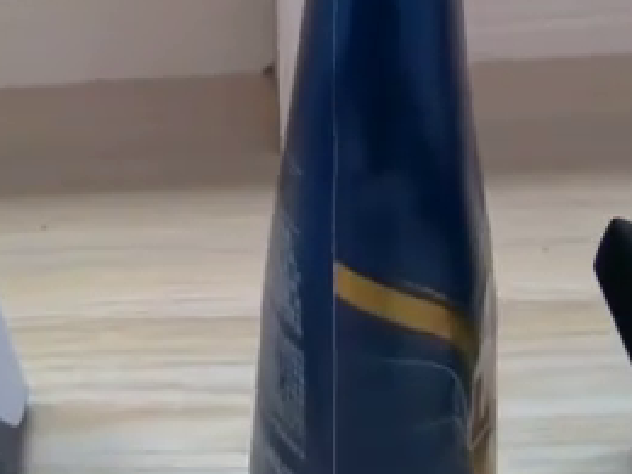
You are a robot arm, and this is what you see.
the tube at [375, 261] depth (from camera)	118 mm
the spot at [47, 159] depth (from camera)	398 mm
the spot at [229, 222] depth (from camera)	344 mm
the spot at [44, 343] depth (from camera)	279 mm
the spot at [604, 168] depth (from camera)	375 mm
the spot at [168, 100] depth (from camera)	448 mm
